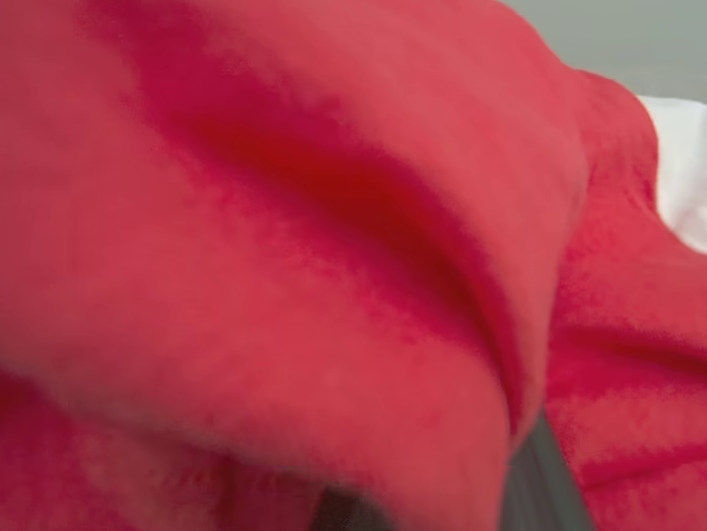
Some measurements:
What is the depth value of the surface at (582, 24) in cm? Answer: 65 centimeters.
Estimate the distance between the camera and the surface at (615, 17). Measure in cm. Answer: 66 centimeters.
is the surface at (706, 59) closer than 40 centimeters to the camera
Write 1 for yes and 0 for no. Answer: 0
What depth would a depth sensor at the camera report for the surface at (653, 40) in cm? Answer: 70 centimeters.
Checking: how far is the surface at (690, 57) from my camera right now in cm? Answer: 74 centimeters.
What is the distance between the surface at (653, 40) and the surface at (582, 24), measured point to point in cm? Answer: 15 centimeters.
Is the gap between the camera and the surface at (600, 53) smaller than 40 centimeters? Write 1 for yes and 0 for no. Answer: 0
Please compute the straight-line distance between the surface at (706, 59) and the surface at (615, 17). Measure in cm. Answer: 25 centimeters.
